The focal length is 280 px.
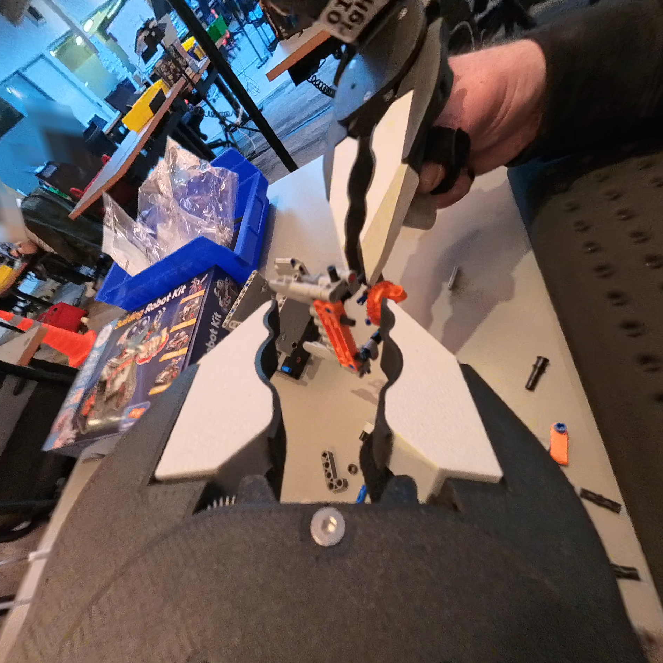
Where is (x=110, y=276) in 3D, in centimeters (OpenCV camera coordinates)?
(-39.5, -9.8, 50.0)

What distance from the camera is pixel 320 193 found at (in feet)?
1.48

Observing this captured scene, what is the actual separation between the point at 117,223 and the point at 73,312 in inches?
150.72

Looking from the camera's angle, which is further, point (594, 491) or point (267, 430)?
point (594, 491)

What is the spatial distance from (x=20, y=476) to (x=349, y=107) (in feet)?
4.58

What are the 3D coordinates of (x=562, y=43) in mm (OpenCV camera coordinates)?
(136, -170, 166)

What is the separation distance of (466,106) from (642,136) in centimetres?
14.6

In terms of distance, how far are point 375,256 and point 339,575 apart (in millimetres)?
144

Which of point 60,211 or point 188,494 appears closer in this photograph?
point 188,494

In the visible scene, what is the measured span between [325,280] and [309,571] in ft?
0.42

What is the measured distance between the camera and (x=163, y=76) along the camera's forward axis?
2.26 metres

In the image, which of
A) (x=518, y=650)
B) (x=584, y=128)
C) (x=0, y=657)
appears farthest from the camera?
(x=0, y=657)

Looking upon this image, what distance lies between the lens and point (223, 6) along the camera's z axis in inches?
153.55

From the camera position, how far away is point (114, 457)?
6.4 centimetres

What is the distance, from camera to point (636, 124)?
0.19 meters

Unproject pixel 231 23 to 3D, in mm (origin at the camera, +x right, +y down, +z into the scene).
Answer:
(-1421, -4369, 3982)

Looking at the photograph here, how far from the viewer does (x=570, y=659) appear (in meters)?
0.04

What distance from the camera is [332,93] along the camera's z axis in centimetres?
178.0

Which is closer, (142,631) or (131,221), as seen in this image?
(142,631)

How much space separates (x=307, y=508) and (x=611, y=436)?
193 mm

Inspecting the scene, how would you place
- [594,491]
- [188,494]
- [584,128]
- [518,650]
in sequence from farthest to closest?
[584,128] → [594,491] → [188,494] → [518,650]

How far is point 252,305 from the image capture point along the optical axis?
31.0 centimetres

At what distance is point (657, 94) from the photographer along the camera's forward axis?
17.2 cm
